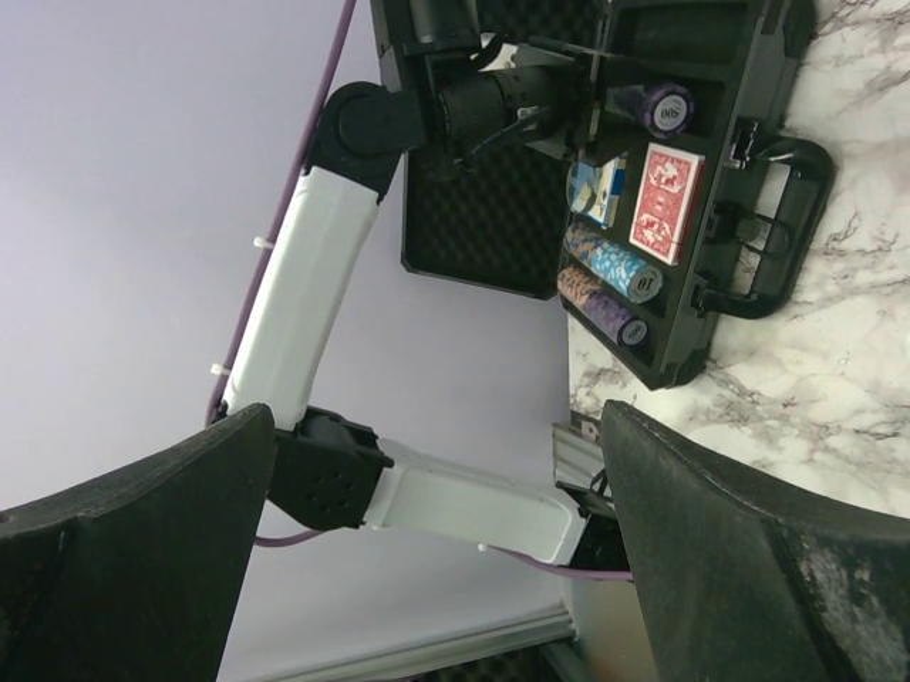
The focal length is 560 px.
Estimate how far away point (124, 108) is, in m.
0.65
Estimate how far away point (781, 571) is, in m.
0.07
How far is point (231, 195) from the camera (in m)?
0.69
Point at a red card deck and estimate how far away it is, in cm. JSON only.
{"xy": [671, 169], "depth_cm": 45.9}
